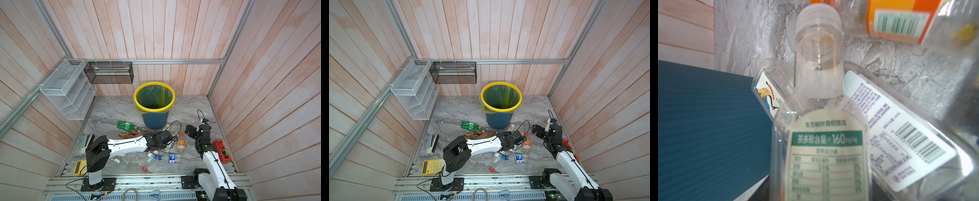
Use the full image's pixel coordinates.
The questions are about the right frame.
From where the picture was taken, the point at column 726, row 138 is about 13.6 cm away.
The distance from the camera to the point at column 931, row 175 is 8.3 cm.
The distance from the camera to the point at column 748, row 182 is 17.4 cm.
Looking through the camera, the point at column 685, row 72 is about 14.3 cm away.
As the crow flies, the point at column 748, row 182 to the point at column 844, row 57 is 21.8 cm.
The camera sees the point at column 903, row 183 at a depth of 9.2 cm.
In this image, the depth of the point at column 844, row 57 is roughly 15.8 cm.
The z-distance from the camera to the point at column 878, row 98 is 10.1 cm.
